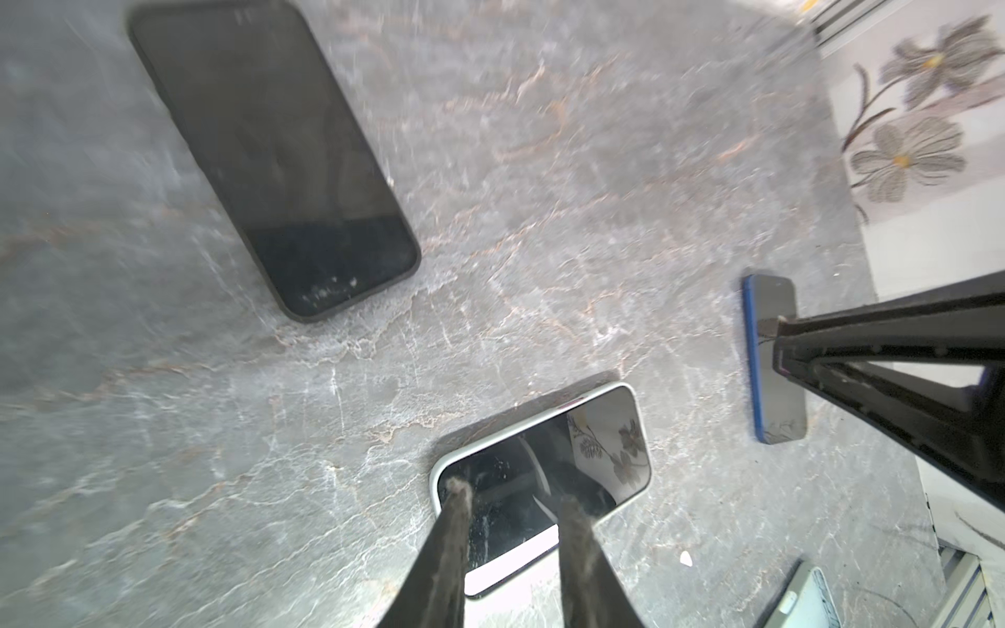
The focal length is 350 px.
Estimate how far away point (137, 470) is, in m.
0.14
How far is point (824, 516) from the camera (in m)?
0.35
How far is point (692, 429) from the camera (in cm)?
28.4
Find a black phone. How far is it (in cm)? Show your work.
Pixel: (235, 64)
Opposite edges: (206, 176), (347, 104)
Size in pixels = √((347 - 206)² + (176 - 104)²) = 158 px
True size ≈ 7.5 cm
Depth = focal length × true size / size in pixels = 350 × 7.5 / 158 = 16.6 cm
